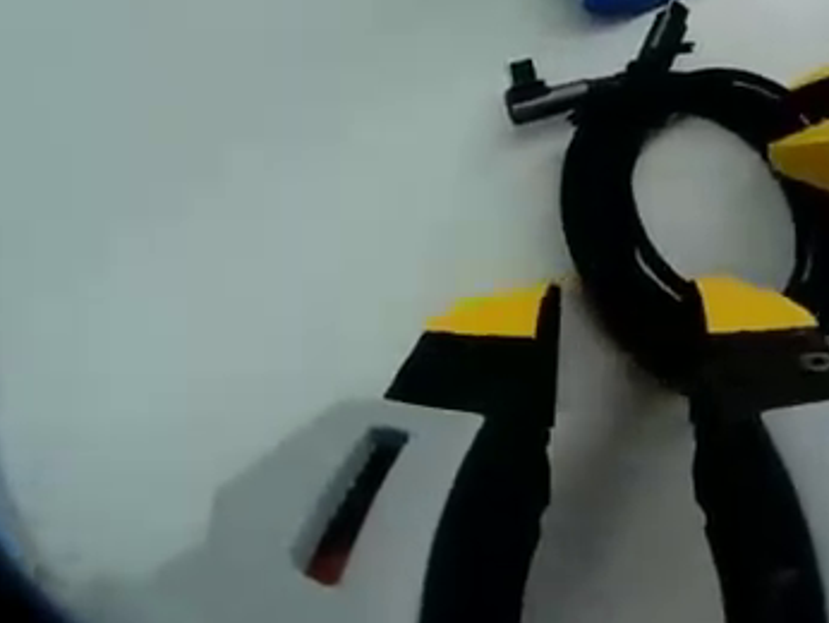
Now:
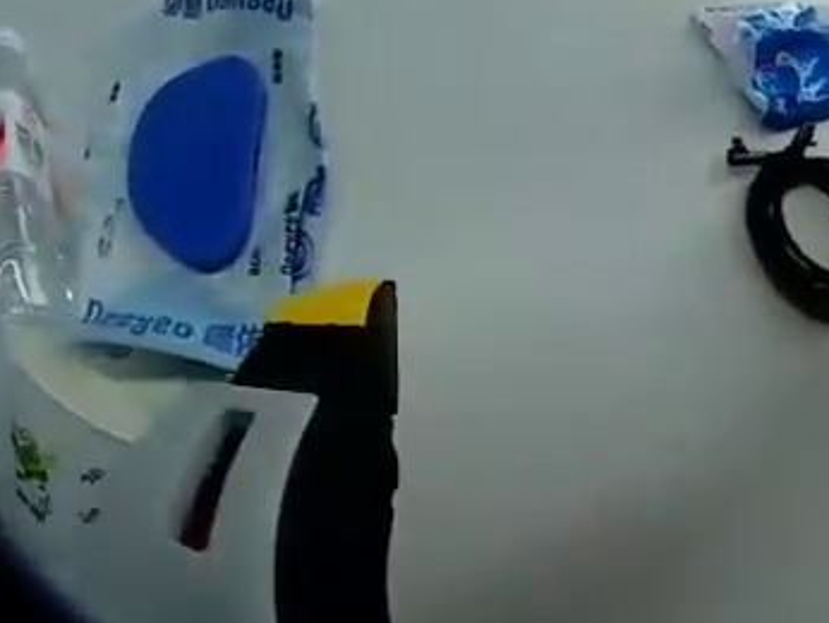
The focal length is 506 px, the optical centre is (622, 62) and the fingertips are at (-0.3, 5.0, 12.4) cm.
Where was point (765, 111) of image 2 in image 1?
out of view
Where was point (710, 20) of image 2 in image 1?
out of view
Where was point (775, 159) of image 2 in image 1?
[606, 91]
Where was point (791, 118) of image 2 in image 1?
out of view
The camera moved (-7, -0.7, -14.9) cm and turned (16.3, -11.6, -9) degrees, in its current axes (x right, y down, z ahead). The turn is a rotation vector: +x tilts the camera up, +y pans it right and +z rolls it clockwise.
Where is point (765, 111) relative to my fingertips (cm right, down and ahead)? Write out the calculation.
Same point in image 1: out of view, so can't triangulate
Depth ≈ 31.3 cm
Right of the camera ≈ 9.1 cm
Down from the camera ≈ 3.1 cm
From the fingertips = (right, down, depth) - fingertips = (9.1, 3.1, 31.3) - (-0.3, 5.0, 12.4) = (9.4, -1.9, 18.9) cm
Would closing now pinch that exact spot? no
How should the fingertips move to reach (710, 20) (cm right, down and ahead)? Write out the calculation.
Same point in image 1: out of view, so can't triangulate
Depth ≈ 36.0 cm
Right of the camera = (x - centre x) * depth / focal length = (710 - 622) * 36.0 / 506 = 6.3 cm
Down from the camera = (y - centre y) * depth / focal length = (20 - 62) * 36.0 / 506 = -3.0 cm
From the fingertips = (right, down, depth) - fingertips = (6.3, -3.0, 36.0) - (-0.3, 5.0, 12.4) = (6.6, -8.0, 23.6) cm
Would closing now pinch that exact spot? no
